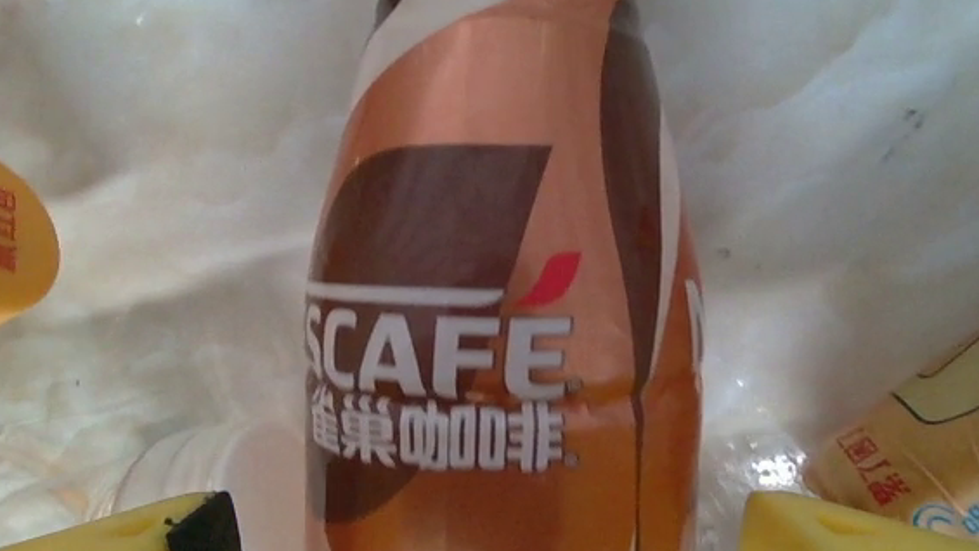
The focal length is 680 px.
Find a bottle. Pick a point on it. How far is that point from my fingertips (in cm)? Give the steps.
Where the fingertips would meet: at (488, 526), depth ≈ 9.3 cm
Bottle: at (505, 305), depth ≈ 7.6 cm
Forward = object depth - fingertip depth = 7.6 - 9.3 = -1.7 cm
Right of the fingertips ≈ 0.2 cm
Down from the fingertips ≈ -3.1 cm
Total distance = √(forward² + right² + down²) = √((-1.7)² + 0.2² + (-3.1)²) = 3.5 cm
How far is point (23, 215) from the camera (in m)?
0.112
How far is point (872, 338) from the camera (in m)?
0.127
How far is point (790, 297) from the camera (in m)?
0.127
